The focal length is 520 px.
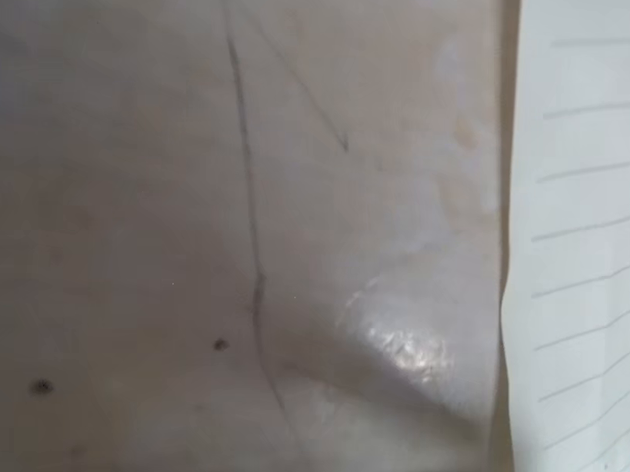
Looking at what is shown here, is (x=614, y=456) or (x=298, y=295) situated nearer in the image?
(x=298, y=295)

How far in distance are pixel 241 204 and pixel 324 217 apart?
0.033 ft

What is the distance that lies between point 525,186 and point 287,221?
3.8 cm

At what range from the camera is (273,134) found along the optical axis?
6.8 cm

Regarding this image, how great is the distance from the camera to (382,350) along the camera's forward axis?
0.079 metres

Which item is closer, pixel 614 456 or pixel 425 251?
pixel 425 251

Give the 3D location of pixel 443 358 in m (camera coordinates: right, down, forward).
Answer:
(0.021, 0.019, 0.083)

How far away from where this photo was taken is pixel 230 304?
0.234 ft

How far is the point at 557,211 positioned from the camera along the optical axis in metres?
0.083

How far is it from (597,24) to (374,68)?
3.9 centimetres

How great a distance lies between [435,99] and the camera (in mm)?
72

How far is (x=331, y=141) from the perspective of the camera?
0.070 meters

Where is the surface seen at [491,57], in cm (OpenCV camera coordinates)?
(2.5, -2.5, 7.3)

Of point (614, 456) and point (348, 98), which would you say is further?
point (614, 456)

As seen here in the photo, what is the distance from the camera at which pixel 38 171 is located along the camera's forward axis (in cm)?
6.3

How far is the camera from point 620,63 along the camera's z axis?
8.0 cm

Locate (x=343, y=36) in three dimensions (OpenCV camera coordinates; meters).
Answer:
(0.004, -0.023, 0.068)

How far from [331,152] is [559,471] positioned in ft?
0.271

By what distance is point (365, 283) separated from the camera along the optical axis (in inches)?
2.99

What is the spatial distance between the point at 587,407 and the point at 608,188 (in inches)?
1.81
